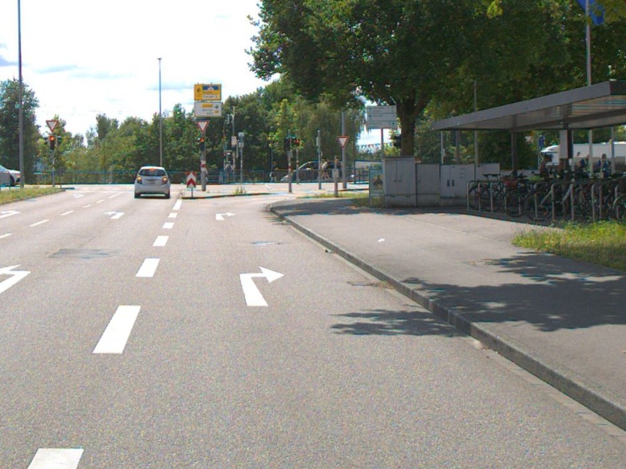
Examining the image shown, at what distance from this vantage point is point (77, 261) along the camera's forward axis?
17.4 meters

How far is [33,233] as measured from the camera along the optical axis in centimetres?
2414

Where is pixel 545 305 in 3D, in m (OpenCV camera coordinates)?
(2.41, 0.70, 11.35)

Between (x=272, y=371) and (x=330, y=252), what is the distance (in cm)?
1165

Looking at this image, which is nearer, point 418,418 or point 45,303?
point 418,418

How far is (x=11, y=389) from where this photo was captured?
719 cm

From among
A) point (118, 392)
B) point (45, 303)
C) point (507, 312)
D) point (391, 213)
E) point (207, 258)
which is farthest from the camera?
point (391, 213)

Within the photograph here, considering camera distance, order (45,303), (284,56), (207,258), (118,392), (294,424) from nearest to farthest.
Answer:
(294,424) → (118,392) → (45,303) → (207,258) → (284,56)

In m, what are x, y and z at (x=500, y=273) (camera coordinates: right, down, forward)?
(2.48, 0.48, 14.35)

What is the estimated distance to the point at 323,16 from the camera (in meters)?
35.3

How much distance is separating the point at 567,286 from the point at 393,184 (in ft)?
73.8

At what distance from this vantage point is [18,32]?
51779 mm

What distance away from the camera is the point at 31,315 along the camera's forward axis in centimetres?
1093

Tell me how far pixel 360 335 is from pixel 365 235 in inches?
493

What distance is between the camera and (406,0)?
34373 mm

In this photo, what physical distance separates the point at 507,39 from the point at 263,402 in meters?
30.8

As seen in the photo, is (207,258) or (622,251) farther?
(207,258)

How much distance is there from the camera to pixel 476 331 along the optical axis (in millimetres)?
10376

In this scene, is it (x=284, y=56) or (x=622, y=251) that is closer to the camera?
(x=622, y=251)

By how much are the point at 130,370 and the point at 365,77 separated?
30.0m

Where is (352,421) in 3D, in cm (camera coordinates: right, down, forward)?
(24, 110, 669)

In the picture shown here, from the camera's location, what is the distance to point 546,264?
15.5 m

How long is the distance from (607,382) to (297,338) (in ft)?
10.4
